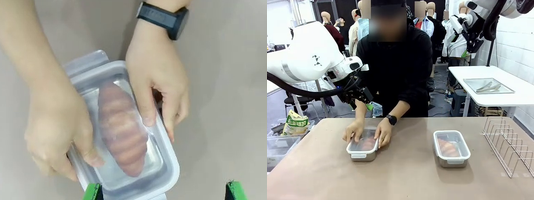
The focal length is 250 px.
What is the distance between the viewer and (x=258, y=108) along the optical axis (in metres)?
0.393

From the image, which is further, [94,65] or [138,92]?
[94,65]

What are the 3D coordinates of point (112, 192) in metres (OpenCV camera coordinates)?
(-0.035, 0.144, 0.370)

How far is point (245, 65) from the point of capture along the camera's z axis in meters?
0.395

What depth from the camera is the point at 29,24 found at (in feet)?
0.840

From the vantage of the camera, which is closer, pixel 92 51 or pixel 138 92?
pixel 138 92

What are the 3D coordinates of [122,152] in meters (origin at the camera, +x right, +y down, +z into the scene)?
(-0.016, 0.073, 0.344)

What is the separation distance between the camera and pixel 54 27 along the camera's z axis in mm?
386

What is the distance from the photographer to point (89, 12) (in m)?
0.389

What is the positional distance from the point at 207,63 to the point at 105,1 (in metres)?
0.196

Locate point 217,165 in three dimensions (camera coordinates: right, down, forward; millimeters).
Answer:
(138, 107, 385)

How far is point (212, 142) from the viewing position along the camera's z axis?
38.7 cm

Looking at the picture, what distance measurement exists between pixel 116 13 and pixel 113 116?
170mm

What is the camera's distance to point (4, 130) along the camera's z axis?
37.5 cm

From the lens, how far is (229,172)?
0.386 m

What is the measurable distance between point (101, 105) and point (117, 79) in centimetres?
5.3

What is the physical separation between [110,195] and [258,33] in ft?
1.236

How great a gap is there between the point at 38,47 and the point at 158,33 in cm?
14.1

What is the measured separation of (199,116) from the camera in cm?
38.8

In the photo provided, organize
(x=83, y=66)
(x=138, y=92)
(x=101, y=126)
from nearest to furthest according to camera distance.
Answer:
(x=138, y=92) < (x=101, y=126) < (x=83, y=66)

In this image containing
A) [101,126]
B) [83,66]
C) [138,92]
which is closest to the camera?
[138,92]

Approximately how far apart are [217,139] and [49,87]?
271 mm
